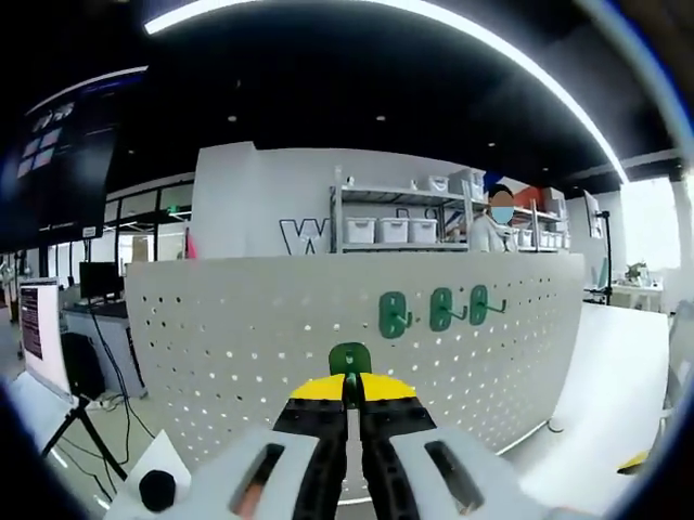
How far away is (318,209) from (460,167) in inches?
91.16

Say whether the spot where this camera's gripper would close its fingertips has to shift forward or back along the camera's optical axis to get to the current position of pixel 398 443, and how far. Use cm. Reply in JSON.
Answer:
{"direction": "back", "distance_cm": 7.5}

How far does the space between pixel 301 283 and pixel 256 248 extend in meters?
2.541

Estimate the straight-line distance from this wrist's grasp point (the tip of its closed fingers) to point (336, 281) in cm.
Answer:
8.3

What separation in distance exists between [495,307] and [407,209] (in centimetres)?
286.2

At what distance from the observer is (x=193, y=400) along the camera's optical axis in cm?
18.0

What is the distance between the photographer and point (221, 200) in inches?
92.30

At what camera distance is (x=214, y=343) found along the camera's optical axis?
18.3 cm

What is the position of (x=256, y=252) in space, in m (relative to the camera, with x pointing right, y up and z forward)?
(-1.069, 0.166, 2.506)

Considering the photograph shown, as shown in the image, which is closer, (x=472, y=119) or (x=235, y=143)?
(x=472, y=119)

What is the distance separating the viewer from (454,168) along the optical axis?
299.0cm

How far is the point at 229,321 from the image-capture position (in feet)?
0.608

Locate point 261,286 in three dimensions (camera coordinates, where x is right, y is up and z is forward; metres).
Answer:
(-0.075, -0.017, 0.189)

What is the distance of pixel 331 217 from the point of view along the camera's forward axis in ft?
8.798

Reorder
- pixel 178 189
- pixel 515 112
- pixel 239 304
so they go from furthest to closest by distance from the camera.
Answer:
pixel 178 189
pixel 515 112
pixel 239 304

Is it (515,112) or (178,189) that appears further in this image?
(178,189)

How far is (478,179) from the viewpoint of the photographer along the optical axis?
96.05 inches

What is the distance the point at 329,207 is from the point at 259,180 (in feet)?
3.040

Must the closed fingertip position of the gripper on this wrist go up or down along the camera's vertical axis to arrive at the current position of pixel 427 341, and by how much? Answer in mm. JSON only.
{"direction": "down", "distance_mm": 24}

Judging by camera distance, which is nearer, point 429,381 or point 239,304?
point 239,304

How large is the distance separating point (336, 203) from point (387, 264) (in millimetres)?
1985

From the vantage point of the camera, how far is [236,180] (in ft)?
7.829

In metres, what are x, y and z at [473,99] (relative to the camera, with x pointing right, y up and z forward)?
(1.356, 1.835, 1.720)

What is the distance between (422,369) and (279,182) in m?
2.753

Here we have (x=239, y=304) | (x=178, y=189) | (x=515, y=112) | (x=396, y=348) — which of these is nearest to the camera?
(x=239, y=304)

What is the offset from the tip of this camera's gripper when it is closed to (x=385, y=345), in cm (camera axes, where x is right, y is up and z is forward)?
(3.7, -2.3, 8.2)

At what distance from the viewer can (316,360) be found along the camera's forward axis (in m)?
0.197
